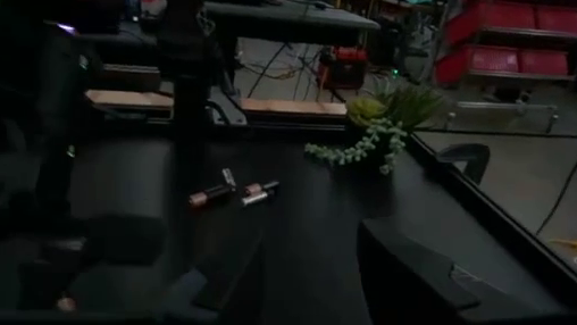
Operator: Say which is more distant from the camera: the spot at pixel [477, 84] or the spot at pixel [469, 289]. Return JSON.
Robot: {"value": "spot at pixel [477, 84]"}
Operator: Range to the spot at pixel [412, 48], in meters? Return JSON.
Robot: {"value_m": 4.290}
Operator: Compared with the spot at pixel [23, 174], is the spot at pixel [311, 117] farther from the camera? Return JSON.
Robot: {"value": true}
Operator: If you measured from the camera, would the spot at pixel [97, 46] or the spot at pixel [492, 22] be closer? Return JSON.
Robot: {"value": "spot at pixel [97, 46]"}
Operator: Report the point-to-point distance between the spot at pixel [97, 46] and the spot at pixel [492, 22]. I need it in meters. Return JSON.
Robot: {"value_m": 3.042}
Operator: how far between the spot at pixel [311, 117] and the spot at pixel [412, 48]
I need it in meters. Return JSON.
Robot: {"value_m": 4.077}
